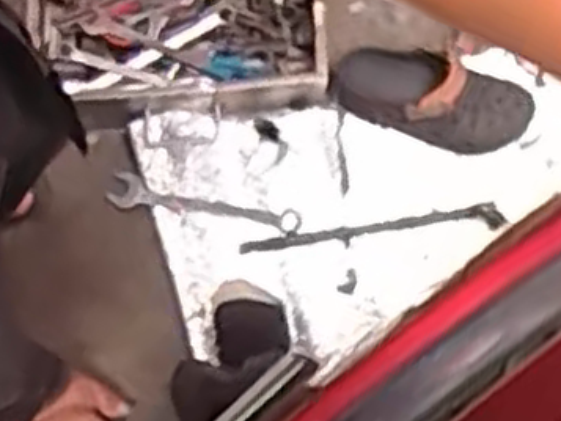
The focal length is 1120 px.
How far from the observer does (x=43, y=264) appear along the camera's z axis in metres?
1.522

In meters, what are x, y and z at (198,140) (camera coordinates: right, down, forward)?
(-0.114, -0.097, 1.554)

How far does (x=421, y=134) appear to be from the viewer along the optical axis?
1.579m

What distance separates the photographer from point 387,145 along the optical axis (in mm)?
1584

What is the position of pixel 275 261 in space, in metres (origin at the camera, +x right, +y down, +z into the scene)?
(-0.007, 0.070, 1.531)

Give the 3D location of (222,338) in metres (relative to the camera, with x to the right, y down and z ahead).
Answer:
(-0.078, 0.171, 1.496)

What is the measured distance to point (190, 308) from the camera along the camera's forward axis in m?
1.514

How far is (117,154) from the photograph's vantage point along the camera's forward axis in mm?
1559

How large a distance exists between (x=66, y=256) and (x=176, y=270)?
0.153 m

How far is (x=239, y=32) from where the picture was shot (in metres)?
1.598

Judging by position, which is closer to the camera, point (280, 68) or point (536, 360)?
point (536, 360)

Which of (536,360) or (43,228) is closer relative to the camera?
(536,360)

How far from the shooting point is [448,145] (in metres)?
1.576

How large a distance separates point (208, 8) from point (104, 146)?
0.829 feet

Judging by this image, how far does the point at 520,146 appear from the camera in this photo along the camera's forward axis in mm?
1572

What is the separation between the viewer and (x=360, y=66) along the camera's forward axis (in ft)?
5.193

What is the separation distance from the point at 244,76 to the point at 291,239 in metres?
0.239

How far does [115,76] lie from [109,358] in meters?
0.393

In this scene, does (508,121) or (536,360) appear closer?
(536,360)

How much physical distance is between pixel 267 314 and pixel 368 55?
0.389 m

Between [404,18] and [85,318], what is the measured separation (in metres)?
0.630
